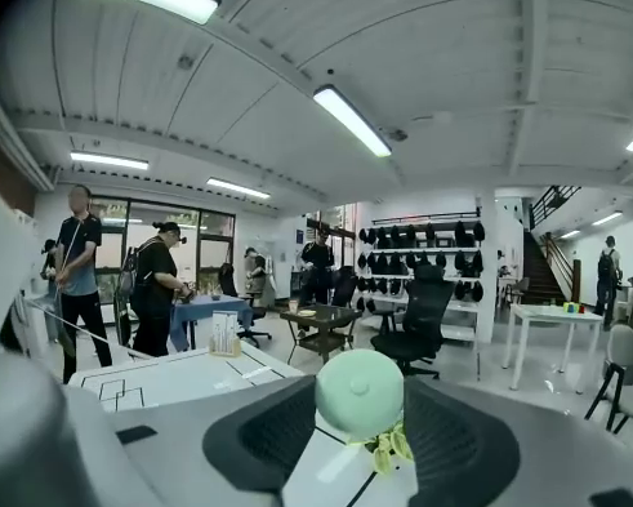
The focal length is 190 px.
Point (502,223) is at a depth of 146 in.
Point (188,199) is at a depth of 174 in.
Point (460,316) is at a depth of 108 in.
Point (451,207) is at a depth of 281 in.
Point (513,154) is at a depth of 67 in.
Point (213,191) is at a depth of 182 in.
